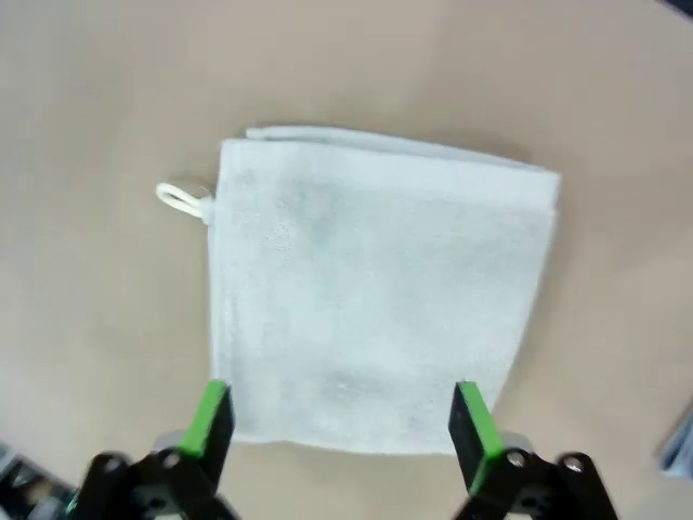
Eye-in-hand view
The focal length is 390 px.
closest to lens, the point at (448, 156) or the point at (31, 211) ... point at (448, 156)
the point at (70, 239) depth (cm) ... 24.4
distance from camera to the point at (229, 14) (cm) ... 17.7
depth to the point at (605, 76) (cm) ... 16.5
closest to lens, the point at (337, 347) or the point at (91, 437) ... point at (337, 347)
range the point at (337, 347) to the point at (448, 156) (cm) ... 12.5
estimated 3D distance, the point at (229, 14) to the point at (91, 437) (cm) ... 42.0
